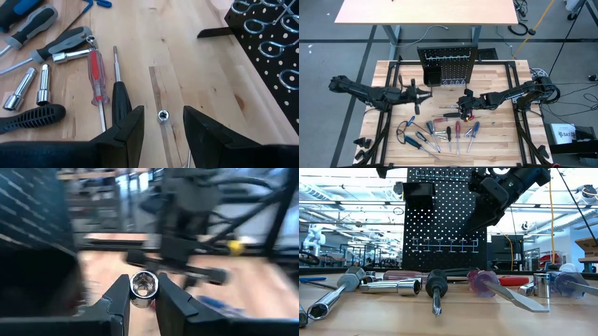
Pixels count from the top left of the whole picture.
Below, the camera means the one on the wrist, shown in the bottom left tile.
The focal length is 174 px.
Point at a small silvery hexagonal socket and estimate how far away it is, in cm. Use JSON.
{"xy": [143, 289], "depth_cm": 9.6}
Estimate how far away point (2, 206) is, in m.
0.21
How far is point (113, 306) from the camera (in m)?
0.07
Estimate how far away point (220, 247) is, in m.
0.66
